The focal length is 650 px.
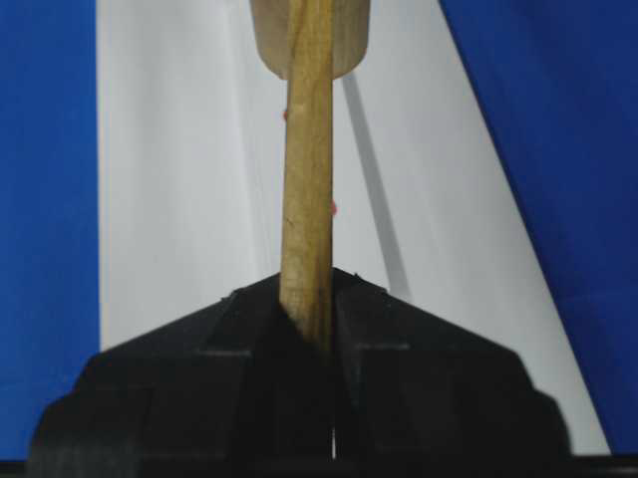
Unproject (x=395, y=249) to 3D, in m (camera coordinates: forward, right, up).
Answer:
(0.346, 0.043, -0.001)

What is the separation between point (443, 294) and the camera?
0.333 metres

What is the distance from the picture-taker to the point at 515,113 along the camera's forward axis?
395mm

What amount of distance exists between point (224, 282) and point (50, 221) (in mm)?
98

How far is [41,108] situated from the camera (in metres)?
0.373

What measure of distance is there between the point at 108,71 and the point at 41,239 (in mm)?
124

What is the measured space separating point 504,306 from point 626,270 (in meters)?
0.072

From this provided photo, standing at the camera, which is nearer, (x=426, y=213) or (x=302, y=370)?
(x=302, y=370)

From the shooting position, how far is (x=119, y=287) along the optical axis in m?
0.326

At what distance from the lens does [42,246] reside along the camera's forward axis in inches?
13.01

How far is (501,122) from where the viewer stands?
392mm

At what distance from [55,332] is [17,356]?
0.020 metres

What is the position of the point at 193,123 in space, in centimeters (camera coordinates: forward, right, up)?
(38.0, -7.1, 7.3)

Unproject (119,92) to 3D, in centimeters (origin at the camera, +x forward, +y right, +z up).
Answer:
(39.0, -11.8, 9.4)

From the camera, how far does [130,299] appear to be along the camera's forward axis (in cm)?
32.3

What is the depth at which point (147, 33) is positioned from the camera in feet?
1.358

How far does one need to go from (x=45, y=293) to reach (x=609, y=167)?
1.037ft

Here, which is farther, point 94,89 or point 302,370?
point 94,89

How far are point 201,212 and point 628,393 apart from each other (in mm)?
233

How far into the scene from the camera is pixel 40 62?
38.9 centimetres
